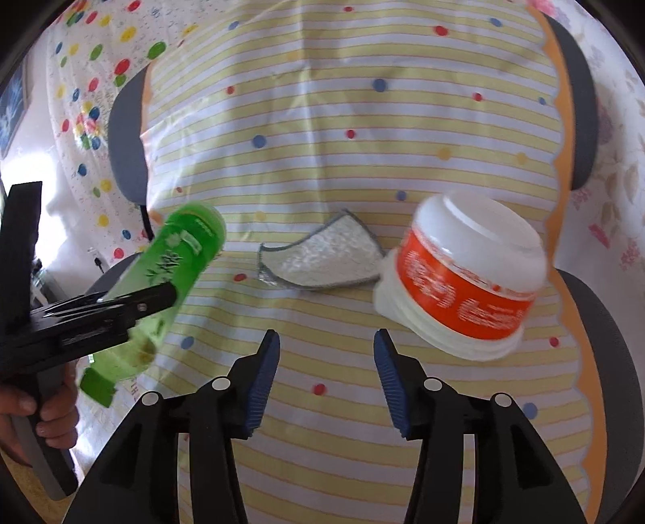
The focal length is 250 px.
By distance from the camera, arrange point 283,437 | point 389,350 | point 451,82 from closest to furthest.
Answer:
point 389,350
point 283,437
point 451,82

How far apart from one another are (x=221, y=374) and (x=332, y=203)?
205 millimetres

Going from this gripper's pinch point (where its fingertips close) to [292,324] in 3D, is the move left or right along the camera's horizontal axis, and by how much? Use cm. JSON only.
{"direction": "left", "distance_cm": 2.9}

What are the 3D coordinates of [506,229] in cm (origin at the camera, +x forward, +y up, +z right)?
(13.2, 3.1, 12.1)

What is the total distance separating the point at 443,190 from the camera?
23.0cm

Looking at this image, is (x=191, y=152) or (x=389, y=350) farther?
(x=191, y=152)

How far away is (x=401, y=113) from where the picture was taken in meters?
0.196

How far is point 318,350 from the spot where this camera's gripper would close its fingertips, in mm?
63

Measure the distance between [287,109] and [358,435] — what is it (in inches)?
11.26

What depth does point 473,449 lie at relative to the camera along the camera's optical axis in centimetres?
11.0

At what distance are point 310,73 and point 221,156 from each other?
138 mm

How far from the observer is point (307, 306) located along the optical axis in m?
0.223

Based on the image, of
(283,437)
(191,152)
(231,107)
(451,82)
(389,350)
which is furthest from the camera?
(191,152)

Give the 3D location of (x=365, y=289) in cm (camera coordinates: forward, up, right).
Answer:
(23.4, -1.4, 3.8)

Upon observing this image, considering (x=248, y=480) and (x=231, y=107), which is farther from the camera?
(x=231, y=107)

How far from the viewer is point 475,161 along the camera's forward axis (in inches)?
7.96

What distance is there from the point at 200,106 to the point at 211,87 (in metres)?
0.028

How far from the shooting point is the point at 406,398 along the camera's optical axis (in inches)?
2.81

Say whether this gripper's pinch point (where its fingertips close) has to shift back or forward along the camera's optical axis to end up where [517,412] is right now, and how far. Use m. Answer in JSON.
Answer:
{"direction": "back", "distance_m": 0.076}

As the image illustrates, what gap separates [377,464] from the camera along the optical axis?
0.389 feet

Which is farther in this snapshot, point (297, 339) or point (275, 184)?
point (275, 184)

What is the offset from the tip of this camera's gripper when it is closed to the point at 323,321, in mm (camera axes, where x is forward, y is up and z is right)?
(80, -3, -2)

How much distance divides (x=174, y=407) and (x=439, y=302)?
15.5 cm

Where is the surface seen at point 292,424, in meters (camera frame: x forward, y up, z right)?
(0.143, -0.100, -0.022)

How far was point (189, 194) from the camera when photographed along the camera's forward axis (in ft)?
0.952

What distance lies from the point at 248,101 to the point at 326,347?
0.827ft

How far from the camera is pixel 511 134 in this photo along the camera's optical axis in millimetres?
169
